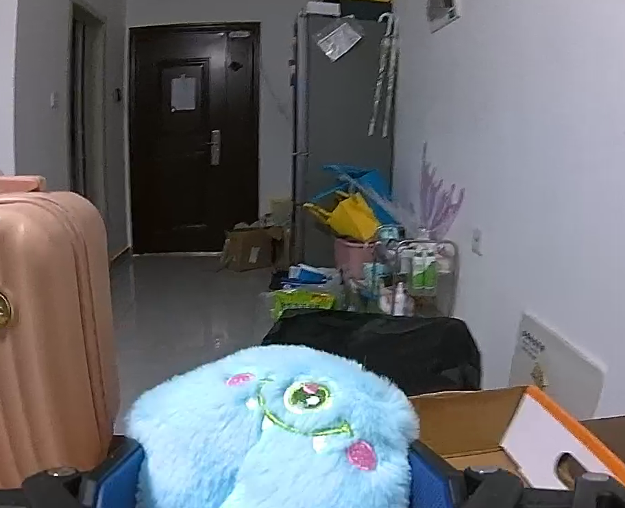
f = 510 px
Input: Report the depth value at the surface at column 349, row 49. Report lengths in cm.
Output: 269.6
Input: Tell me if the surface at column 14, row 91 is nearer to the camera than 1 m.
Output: no
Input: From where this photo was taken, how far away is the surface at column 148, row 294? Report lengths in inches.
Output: 132.7
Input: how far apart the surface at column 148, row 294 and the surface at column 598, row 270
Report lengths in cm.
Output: 293.3
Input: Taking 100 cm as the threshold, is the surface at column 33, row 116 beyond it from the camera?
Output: yes
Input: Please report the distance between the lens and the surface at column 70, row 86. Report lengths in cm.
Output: 299.7
